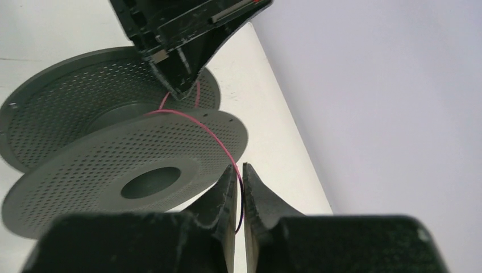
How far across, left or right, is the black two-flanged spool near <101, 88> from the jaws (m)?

0.11 meters left

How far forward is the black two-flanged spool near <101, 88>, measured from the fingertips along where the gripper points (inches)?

3 inches

